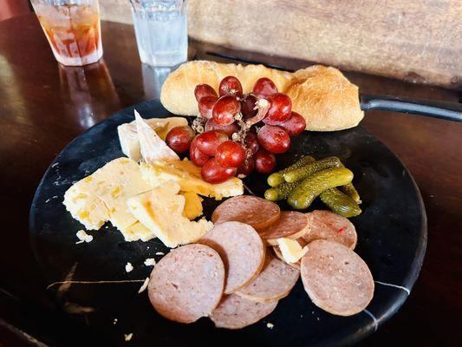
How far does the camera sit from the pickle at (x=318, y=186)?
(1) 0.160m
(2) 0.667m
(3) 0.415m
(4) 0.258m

3

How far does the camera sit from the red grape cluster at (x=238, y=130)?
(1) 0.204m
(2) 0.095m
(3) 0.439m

3

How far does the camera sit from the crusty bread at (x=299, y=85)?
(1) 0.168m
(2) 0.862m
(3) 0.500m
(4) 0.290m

3

